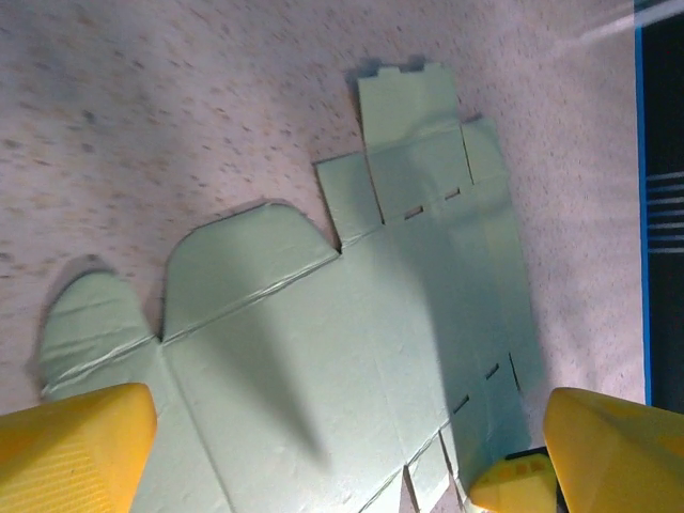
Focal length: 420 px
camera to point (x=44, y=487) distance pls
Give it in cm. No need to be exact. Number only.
6
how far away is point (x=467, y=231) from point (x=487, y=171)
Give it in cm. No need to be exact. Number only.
6
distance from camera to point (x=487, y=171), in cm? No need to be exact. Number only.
33
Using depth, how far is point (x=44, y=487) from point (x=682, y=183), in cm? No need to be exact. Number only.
77
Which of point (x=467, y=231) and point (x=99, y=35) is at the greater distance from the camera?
point (x=467, y=231)
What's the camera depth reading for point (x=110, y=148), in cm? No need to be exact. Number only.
16
